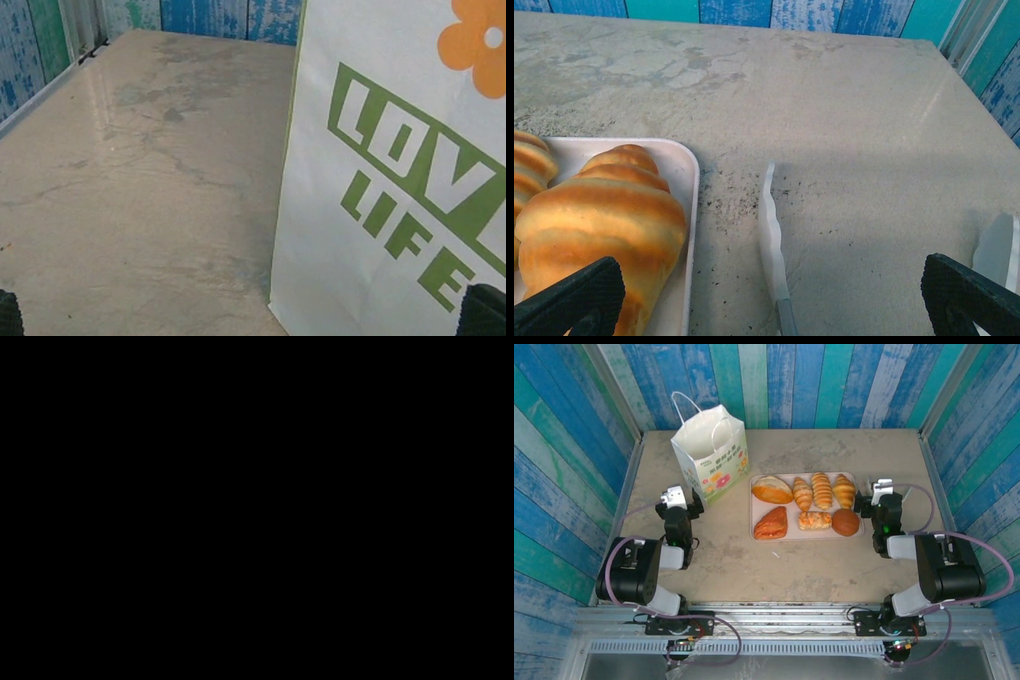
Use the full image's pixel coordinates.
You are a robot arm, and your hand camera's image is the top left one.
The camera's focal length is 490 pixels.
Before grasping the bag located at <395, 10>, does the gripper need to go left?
no

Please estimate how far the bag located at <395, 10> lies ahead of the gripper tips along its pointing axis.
Something like 5.1 cm.

